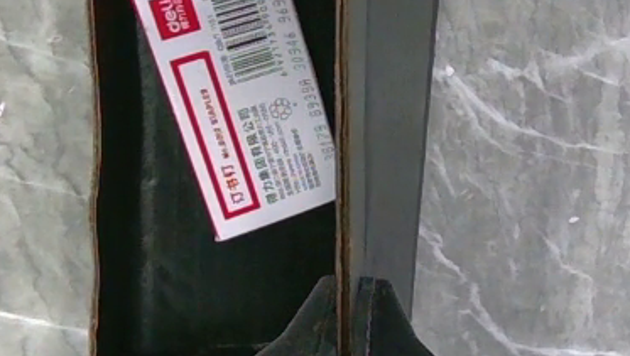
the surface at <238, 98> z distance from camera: 19.2 cm
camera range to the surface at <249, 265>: 22.1 cm
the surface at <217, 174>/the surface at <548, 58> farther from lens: the surface at <548, 58>
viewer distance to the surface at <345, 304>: 11.8 cm
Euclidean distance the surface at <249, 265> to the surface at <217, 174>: 3.9 cm
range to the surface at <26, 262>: 21.0 cm
